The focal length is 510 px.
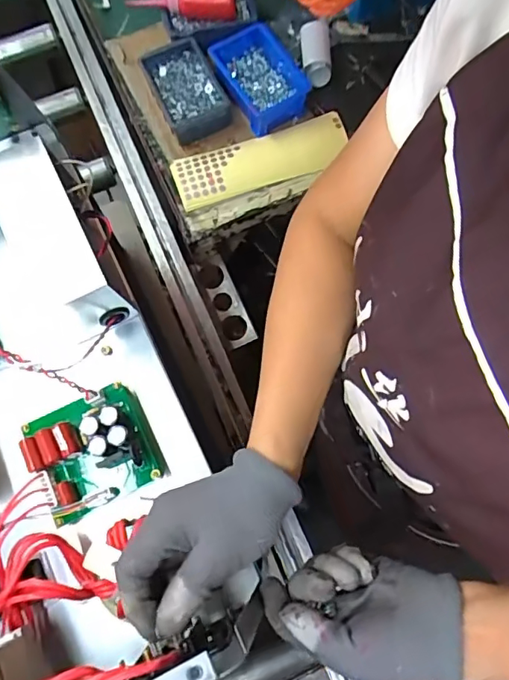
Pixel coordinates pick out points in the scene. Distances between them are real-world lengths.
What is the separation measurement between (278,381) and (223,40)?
0.644 meters

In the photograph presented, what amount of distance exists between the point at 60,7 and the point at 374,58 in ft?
1.811

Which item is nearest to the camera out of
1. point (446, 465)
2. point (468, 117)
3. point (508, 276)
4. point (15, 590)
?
point (508, 276)

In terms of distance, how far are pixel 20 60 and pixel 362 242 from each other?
0.891 meters

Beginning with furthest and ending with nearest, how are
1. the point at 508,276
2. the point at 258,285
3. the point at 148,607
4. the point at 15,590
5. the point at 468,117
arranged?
the point at 258,285 > the point at 15,590 > the point at 148,607 > the point at 468,117 > the point at 508,276

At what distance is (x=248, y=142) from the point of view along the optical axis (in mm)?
775

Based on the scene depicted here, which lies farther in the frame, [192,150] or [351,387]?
[192,150]

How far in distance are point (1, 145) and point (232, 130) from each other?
362 mm

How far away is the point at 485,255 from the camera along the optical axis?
225mm

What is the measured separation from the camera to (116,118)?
2.719ft

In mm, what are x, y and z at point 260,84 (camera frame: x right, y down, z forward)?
(10, -403, 806)

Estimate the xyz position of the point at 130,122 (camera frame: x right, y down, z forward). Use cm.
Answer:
(-20.1, -35.2, 82.3)

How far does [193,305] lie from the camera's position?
736mm

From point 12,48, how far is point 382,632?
103.7cm

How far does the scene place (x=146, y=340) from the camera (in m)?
0.477

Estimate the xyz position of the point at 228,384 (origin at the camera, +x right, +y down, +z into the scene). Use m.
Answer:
(-0.036, 0.061, 0.699)

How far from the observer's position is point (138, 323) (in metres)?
0.468

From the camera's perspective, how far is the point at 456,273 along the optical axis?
24.2 centimetres

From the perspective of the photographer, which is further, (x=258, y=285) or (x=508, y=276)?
(x=258, y=285)

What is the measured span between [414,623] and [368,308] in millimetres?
205

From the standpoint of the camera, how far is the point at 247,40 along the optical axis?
78.8cm

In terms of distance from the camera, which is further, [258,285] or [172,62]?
[258,285]

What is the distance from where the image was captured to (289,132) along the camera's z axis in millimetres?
776
